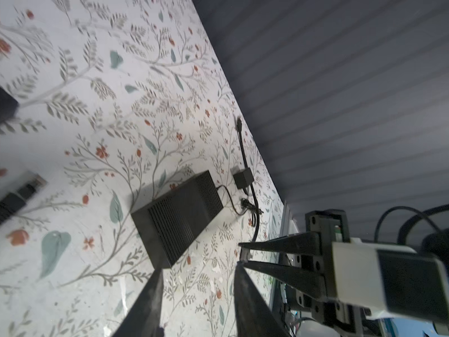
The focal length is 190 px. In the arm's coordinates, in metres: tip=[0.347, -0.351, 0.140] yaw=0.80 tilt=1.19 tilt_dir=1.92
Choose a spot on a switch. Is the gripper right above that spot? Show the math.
Switch: pixel (180, 215)
Spot straight below the gripper: (90, 282)
Gap right in the image ≈ 0.078 m
Gap up in the image ≈ 0.067 m
Image right, in the arm's axes = (cos(yaw), sin(yaw)) = (cos(0.80), sin(0.80)) = (0.697, 0.717)
Image up, in the arm's axes = (-sin(yaw), cos(yaw)) = (-0.717, 0.697)
Move = gap right * image right + gap up * image up = 0.078 * (0.697, 0.717) + 0.067 * (-0.717, 0.697) = (0.006, 0.103) m
Goal = tip + move = (0.347, -0.351) + (0.006, 0.103) = (0.353, -0.248) m
Length of the move = sqrt(0.006^2 + 0.103^2) = 0.103 m
Lined up (within 0.02 m)? 0.103 >= 0.02, so no
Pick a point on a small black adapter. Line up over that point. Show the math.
Small black adapter: pixel (243, 177)
Spot straight below the gripper: (90, 282)
Gap right in the image ≈ 0.272 m
Gap up in the image ≈ 0.193 m
Image right, in the arm's axes = (cos(yaw), sin(yaw)) = (cos(0.80), sin(0.80)) = (0.697, 0.717)
Image up, in the arm's axes = (-sin(yaw), cos(yaw)) = (-0.717, 0.697)
Move = gap right * image right + gap up * image up = 0.272 * (0.697, 0.717) + 0.193 * (-0.717, 0.697) = (0.051, 0.330) m
Goal = tip + move = (0.347, -0.351) + (0.051, 0.330) = (0.398, -0.021) m
Length of the move = sqrt(0.051^2 + 0.330^2) = 0.334 m
Lined up before the move (within 0.02 m)? 0.334 >= 0.02, so no
